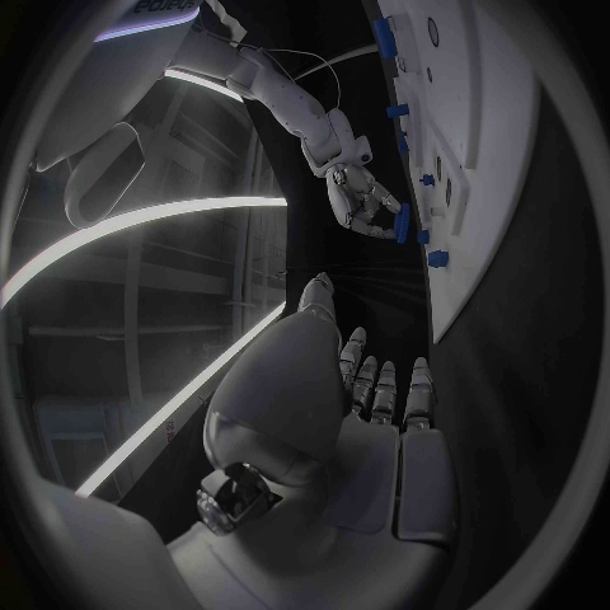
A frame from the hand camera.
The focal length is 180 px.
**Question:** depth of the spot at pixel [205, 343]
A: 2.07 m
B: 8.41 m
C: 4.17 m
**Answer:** A

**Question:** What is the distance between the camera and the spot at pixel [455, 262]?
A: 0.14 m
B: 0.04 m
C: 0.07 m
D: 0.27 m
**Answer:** A

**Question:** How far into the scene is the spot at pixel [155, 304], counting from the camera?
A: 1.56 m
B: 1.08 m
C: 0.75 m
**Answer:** A

